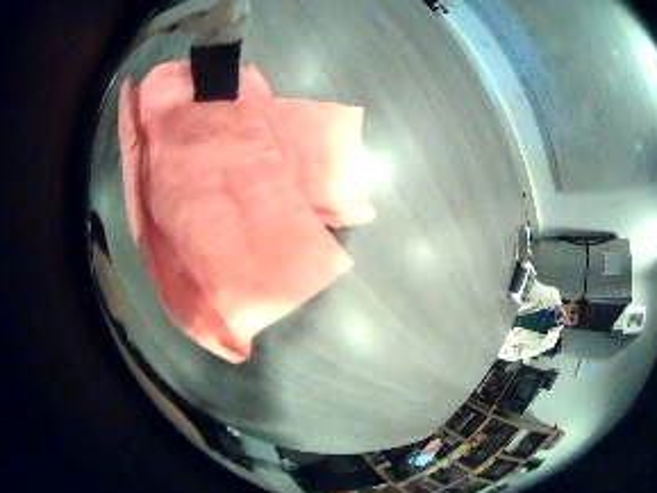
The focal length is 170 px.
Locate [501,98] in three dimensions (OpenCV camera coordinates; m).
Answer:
(1.390, -1.234, 0.557)

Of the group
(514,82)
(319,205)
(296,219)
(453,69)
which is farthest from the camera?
(514,82)

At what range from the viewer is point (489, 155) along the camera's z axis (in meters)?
0.283

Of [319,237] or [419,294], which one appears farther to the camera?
[419,294]

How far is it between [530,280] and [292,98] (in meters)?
0.888

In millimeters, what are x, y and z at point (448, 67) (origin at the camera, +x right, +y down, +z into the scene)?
(287, -488, 212)

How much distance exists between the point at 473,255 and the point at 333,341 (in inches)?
13.37

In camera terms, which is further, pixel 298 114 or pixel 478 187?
pixel 478 187

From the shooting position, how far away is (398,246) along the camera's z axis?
244 millimetres

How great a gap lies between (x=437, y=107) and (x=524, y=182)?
1.820m

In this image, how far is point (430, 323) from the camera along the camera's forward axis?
28.5 cm

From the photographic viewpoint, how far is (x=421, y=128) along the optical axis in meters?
0.223

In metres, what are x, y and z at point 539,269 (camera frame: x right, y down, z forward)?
(2.152, 0.453, 0.925)

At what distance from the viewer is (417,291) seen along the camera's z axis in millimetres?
264

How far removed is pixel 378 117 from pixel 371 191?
124mm

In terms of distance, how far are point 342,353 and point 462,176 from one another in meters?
0.404

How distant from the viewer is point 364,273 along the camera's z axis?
235 mm

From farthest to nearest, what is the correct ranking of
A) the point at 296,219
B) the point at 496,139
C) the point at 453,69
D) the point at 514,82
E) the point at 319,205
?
the point at 514,82 → the point at 496,139 → the point at 453,69 → the point at 319,205 → the point at 296,219

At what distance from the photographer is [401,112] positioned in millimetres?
211

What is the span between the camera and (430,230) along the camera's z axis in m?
0.256

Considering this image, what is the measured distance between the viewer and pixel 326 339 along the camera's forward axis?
0.236 m

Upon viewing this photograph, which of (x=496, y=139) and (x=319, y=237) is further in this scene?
(x=496, y=139)

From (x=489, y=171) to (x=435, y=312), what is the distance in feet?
1.322
